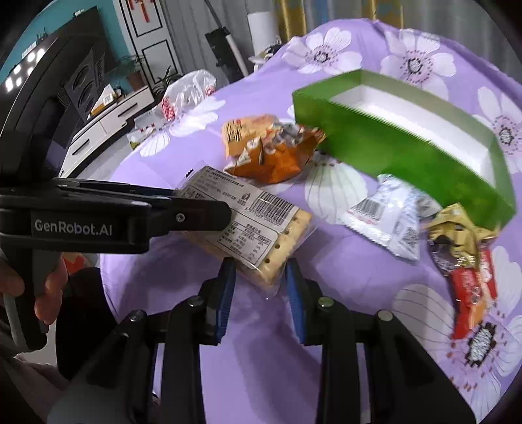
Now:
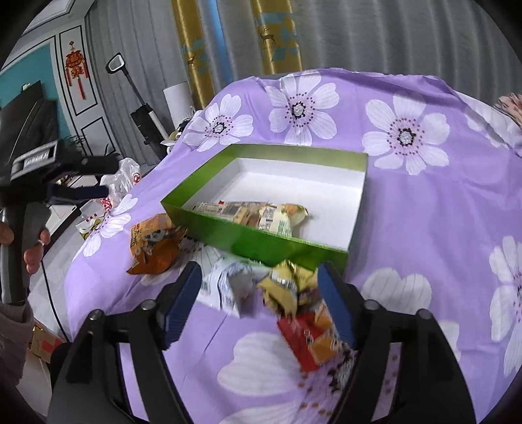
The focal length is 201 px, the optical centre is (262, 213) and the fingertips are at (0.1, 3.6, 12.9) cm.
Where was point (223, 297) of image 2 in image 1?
[401, 229]
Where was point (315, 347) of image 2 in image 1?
[476, 308]
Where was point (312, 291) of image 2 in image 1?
[486, 244]
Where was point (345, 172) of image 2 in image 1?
[470, 139]
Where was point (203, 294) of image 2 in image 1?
[363, 221]
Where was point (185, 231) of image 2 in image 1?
[323, 136]
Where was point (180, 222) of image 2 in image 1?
[319, 123]
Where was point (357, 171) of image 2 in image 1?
[481, 143]
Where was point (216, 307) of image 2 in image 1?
[381, 241]
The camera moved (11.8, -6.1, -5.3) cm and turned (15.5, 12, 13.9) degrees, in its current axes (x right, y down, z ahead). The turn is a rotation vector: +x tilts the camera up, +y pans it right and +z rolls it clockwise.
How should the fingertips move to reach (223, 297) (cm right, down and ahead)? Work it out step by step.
Same point in image 1: (401, 229)
Lens distortion: too large to triangulate
Estimated depth ~ 18.7 cm
Right of the camera ~ -3.9 cm
Down from the camera ~ 8.5 cm
Offset = (right, down, depth) - fingertips = (-3.9, 8.5, 18.7) - (0.1, 3.6, 12.9) = (-4.0, 4.9, 5.8) cm
Is that point where the fingertips would close? no
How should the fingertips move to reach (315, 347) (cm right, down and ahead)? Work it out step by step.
Same point in image 1: (476, 308)
Lens distortion: too large to triangulate
Estimated depth ~ 14.0 cm
Right of the camera ~ 4.6 cm
Down from the camera ~ 11.6 cm
Offset = (right, down, depth) - fingertips = (4.6, 11.6, 14.0) - (0.1, 3.6, 12.9) = (4.5, 8.0, 1.1) cm
Is that point where the fingertips would close? no
